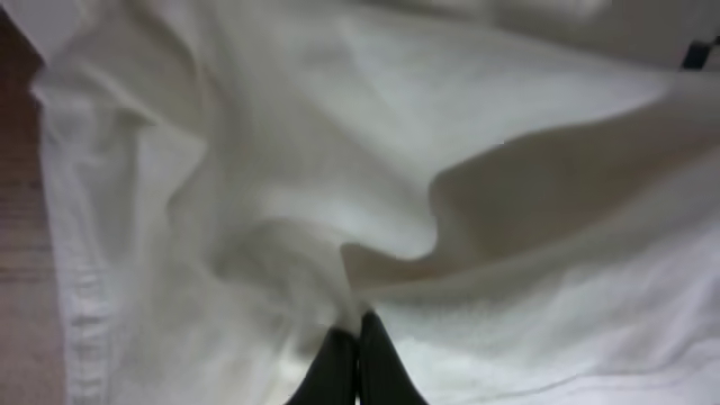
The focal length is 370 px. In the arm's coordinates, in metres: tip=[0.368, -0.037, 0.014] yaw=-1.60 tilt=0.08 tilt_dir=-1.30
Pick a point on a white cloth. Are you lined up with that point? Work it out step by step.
White cloth: pixel (225, 169)
Where the gripper would land: (354, 296)
Offset right in the image ~ -0.033 m
Offset up in the image ~ 0.038 m
Image right, in the arm's axes = (cos(yaw), sin(yaw)) = (cos(-1.60), sin(-1.60)) = (-0.029, -1.000)
Image up, in the arm's axes = (-sin(yaw), cos(yaw)) = (1.000, -0.029)
Move = offset right * image right + offset up * image up = -0.033 * (-0.029, -1.000) + 0.038 * (1.000, -0.029) = (0.039, 0.032) m
Target = tip + move = (0.368, -0.037) + (0.039, 0.032) = (0.407, -0.005) m
Distance to move = sqrt(0.039**2 + 0.032**2) = 0.050 m
Lined up (within 0.02 m)? 0.050 >= 0.02, so no
